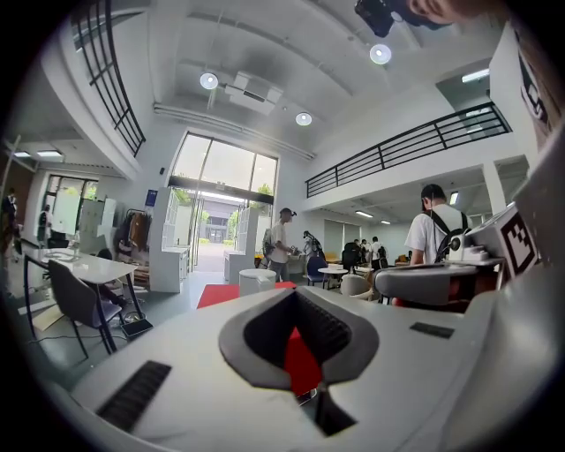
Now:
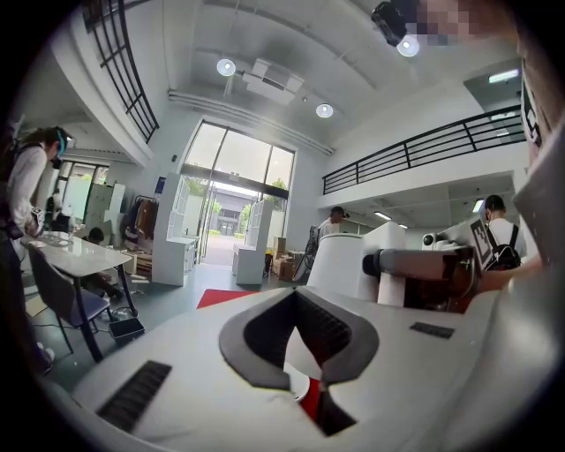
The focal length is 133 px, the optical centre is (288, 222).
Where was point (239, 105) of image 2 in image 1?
[222, 116]
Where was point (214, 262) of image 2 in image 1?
[205, 269]
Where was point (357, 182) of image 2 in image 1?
[337, 184]
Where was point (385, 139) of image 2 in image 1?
[361, 142]
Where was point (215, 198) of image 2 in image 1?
[203, 207]
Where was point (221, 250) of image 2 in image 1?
[211, 257]
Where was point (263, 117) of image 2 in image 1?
[246, 127]
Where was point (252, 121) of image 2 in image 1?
[235, 131]
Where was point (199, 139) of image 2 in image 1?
[185, 150]
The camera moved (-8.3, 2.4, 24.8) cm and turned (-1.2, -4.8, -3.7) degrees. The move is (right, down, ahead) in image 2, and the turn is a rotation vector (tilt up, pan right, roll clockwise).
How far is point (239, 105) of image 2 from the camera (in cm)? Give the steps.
In image 1: (222, 116)
Lens distortion: too large to triangulate
Depth ~ 325.8 cm
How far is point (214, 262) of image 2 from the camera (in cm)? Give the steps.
In image 1: (205, 269)
Lens distortion: too large to triangulate
Depth ~ 367.7 cm
